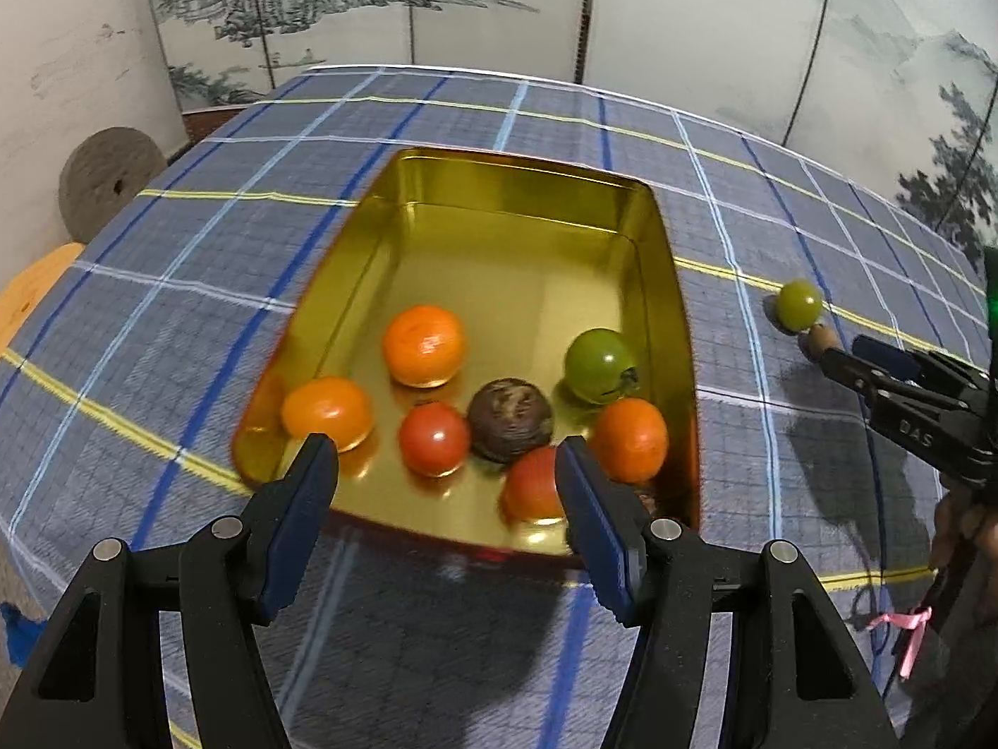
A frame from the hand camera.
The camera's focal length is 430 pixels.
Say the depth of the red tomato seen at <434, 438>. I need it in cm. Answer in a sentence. The red tomato seen at <434, 438> is at a depth of 17.1 centimetres.
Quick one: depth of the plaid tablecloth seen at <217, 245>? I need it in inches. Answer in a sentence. In this image, the depth of the plaid tablecloth seen at <217, 245> is roughly 11.7 inches.
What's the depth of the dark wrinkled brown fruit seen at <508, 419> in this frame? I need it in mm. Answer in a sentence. The estimated depth of the dark wrinkled brown fruit seen at <508, 419> from the camera is 177 millimetres.
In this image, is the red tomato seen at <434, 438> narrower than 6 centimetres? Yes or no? yes
